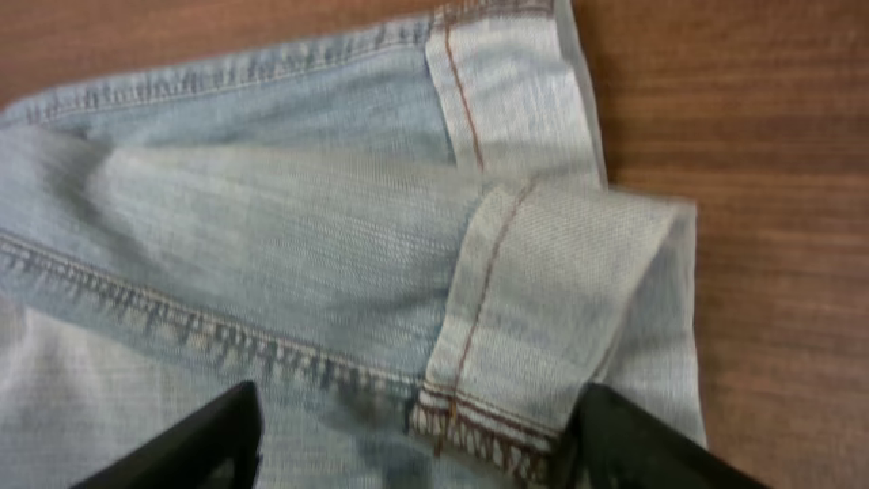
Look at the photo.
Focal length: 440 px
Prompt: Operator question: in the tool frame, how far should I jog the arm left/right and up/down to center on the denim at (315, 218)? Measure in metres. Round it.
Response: Aligning the claw with the denim at (315, 218) in the gripper frame takes 0.03 m left and 0.03 m up.

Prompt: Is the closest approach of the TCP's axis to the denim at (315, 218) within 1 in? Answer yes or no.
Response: no

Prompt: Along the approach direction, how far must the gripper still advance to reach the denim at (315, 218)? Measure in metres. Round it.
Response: Depth-wise, along the approach, the denim at (315, 218) lies in front of the fingers by 0.04 m.

